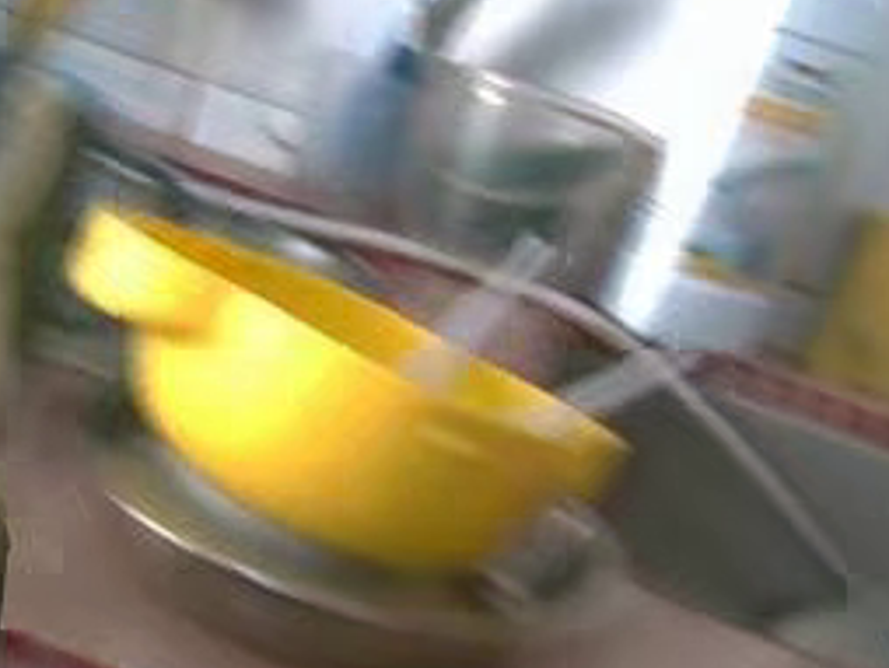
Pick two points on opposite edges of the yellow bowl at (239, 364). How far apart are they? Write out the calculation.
Physical span ≈ 11.9 cm
Edge pixels: (71, 274), (527, 520)
Span in pixels = √((527 − 71)² + (520 − 274)²) = 518 px
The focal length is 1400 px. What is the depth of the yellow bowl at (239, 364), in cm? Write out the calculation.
Distance = focal length × physical span / span in pixels = 1400 × 11.9 / 518 = 32.2 cm
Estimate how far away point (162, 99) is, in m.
0.84
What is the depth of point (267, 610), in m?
0.32
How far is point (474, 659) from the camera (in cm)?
33.0
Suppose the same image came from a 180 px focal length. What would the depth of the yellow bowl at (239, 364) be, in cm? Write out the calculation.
Distance = focal length × physical span / span in pixels = 180 × 11.9 / 518 = 4.1 cm
